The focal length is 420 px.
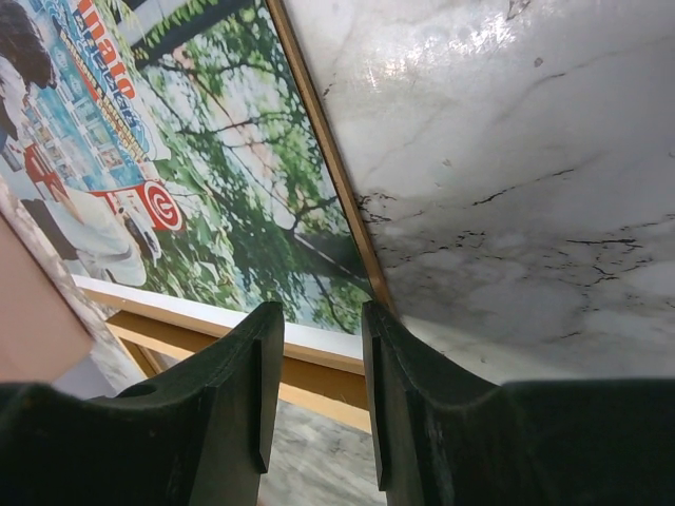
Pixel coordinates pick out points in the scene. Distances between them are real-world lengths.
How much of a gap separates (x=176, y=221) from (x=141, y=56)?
0.267ft

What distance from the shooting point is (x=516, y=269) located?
0.111 meters

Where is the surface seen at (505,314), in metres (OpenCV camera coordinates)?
(0.049, 0.017, 0.121)

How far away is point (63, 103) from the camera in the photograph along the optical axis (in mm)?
223

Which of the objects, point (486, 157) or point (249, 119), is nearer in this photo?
point (486, 157)

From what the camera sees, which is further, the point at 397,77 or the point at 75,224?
the point at 75,224

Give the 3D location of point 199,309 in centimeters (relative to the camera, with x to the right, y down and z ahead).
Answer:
(-8.7, 3.4, 25.7)

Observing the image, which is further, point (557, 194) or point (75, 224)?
point (75, 224)

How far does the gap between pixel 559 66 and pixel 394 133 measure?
0.042 m

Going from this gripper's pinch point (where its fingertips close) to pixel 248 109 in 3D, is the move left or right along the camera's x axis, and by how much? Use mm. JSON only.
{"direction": "left", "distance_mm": 25}

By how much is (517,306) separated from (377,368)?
0.148 ft

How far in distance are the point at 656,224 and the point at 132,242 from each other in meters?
0.271

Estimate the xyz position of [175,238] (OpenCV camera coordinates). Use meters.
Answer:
(-0.090, -0.009, 0.224)

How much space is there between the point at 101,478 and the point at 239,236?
14.5 cm

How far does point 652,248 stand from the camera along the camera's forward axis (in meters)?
0.088

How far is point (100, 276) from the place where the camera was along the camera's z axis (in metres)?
0.354

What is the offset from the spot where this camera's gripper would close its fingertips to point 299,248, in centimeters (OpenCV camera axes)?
(-1.0, -2.2, 1.2)

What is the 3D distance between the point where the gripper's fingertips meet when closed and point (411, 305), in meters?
0.031

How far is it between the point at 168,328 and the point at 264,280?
0.157m

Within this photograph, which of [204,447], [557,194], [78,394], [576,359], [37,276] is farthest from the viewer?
[78,394]

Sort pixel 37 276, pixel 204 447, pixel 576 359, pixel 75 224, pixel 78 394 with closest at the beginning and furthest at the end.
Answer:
pixel 204 447
pixel 576 359
pixel 75 224
pixel 37 276
pixel 78 394

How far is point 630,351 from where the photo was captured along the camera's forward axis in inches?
4.10

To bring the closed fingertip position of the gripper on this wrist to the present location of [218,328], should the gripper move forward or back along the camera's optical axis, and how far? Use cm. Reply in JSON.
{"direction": "forward", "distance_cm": 10.4}

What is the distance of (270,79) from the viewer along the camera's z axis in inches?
4.91

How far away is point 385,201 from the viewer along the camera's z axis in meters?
0.126

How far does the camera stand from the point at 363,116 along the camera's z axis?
0.114 metres

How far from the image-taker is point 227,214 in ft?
0.588
